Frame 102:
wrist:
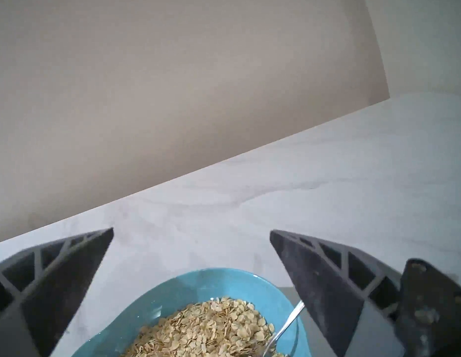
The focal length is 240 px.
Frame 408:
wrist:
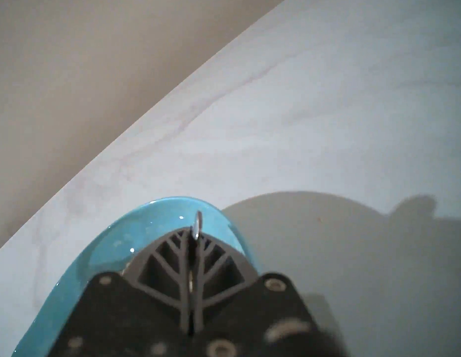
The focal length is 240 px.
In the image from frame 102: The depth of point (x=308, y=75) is 89.2 centimeters.
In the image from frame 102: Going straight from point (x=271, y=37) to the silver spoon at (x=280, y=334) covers 90.0 centimeters.
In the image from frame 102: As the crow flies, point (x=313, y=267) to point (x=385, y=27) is 107.5 centimeters.
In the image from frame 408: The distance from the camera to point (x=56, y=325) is 16.9 centimeters.
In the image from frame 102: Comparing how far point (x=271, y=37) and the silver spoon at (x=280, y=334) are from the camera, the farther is point (x=271, y=37).
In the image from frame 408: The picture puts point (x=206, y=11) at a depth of 71.2 centimeters.
